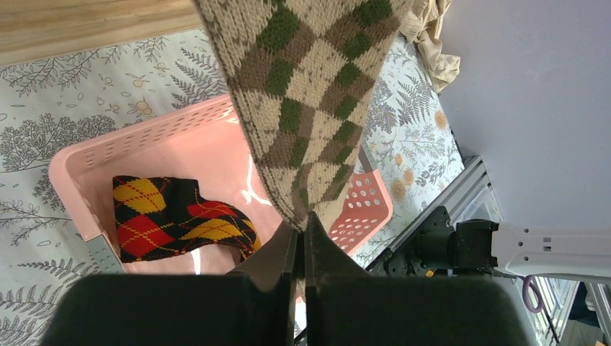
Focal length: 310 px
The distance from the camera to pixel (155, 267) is 306 mm.
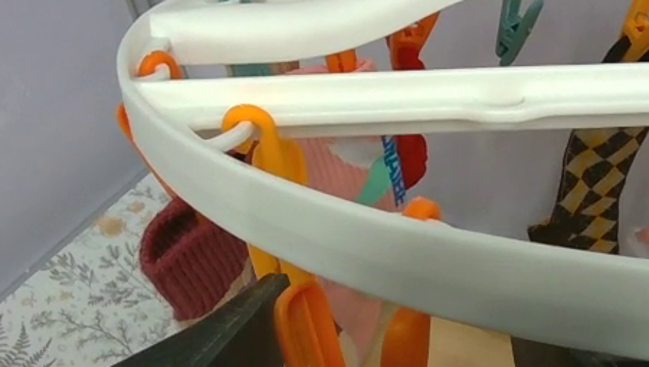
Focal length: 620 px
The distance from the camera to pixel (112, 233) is 780 mm.
